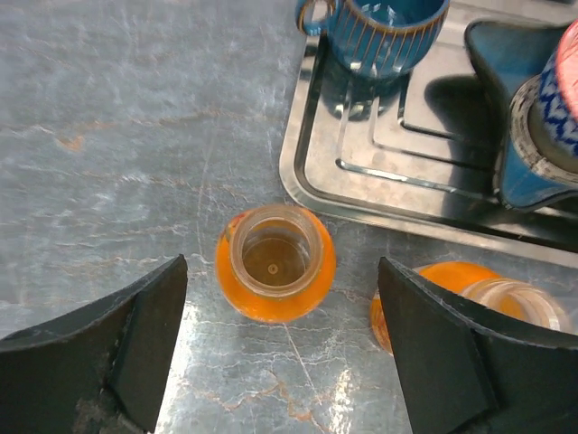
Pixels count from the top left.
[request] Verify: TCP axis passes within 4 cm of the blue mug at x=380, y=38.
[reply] nope
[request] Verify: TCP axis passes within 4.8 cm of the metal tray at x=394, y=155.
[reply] nope
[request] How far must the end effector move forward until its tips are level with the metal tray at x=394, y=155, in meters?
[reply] 0.133 m
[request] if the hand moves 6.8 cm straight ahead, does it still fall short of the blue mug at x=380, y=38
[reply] yep
